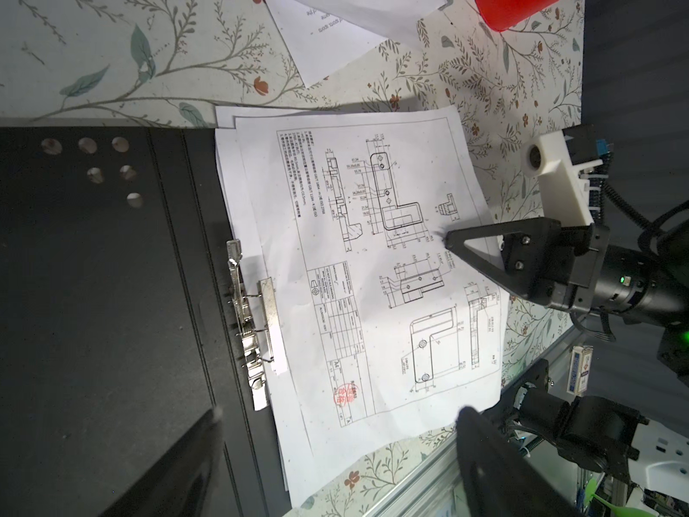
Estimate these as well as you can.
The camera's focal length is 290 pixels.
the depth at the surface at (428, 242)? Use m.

0.276 meters

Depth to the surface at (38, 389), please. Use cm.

15.6 centimeters

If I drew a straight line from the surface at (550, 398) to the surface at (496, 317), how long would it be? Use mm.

280 millimeters

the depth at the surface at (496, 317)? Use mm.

297 millimeters

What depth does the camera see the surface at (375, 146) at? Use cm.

26.7 centimeters

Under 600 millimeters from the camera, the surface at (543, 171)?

Yes

